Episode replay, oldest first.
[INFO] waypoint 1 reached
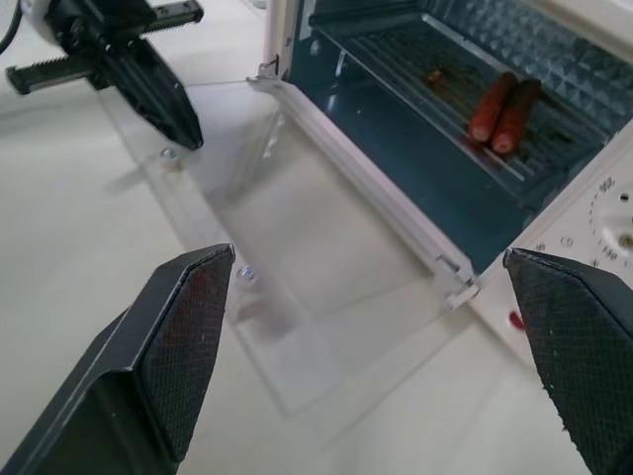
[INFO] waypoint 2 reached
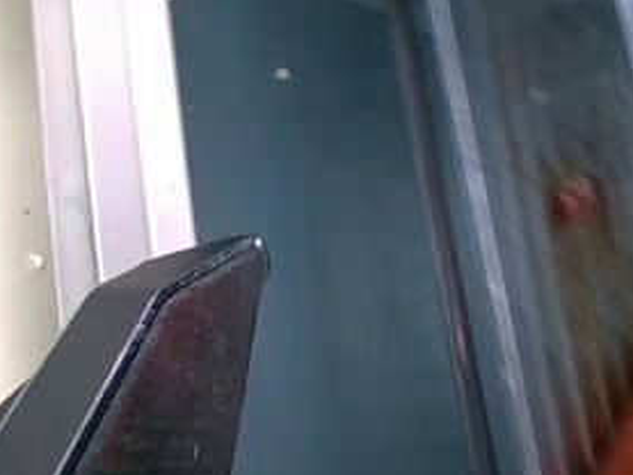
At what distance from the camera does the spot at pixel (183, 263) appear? about 8.9 centimeters
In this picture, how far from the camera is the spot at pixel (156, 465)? about 7.3 centimeters
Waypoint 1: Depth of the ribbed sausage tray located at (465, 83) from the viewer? about 37.0 centimeters
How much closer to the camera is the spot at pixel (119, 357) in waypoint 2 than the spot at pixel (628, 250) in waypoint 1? 9.9 centimeters
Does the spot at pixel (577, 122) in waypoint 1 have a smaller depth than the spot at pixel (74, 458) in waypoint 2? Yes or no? no
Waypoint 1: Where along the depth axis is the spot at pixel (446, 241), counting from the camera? about 26.0 centimeters
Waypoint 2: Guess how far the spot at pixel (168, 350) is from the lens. about 7.7 centimeters
